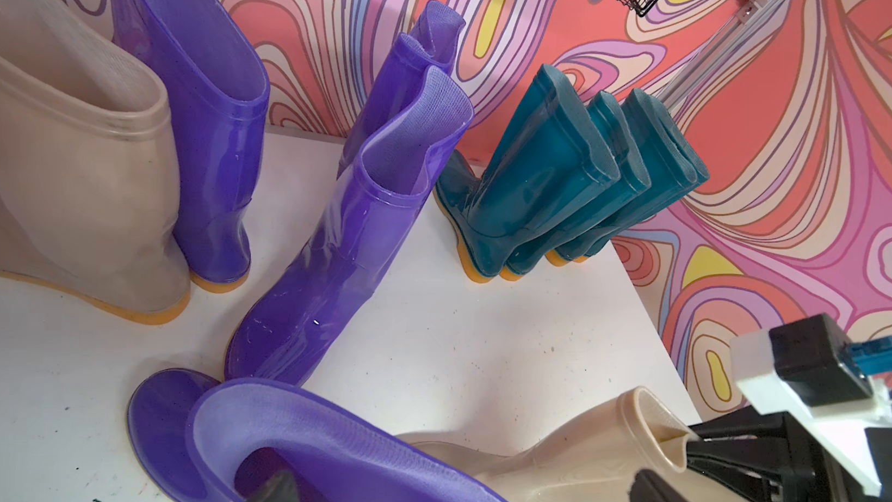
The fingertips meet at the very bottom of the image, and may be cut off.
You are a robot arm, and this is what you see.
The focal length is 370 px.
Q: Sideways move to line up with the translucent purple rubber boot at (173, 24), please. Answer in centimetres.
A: Left: 17.0 centimetres
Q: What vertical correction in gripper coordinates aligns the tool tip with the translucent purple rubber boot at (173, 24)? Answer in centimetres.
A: Up: 11.9 centimetres
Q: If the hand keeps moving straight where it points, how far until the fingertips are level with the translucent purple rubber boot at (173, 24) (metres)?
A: Approx. 0.193 metres
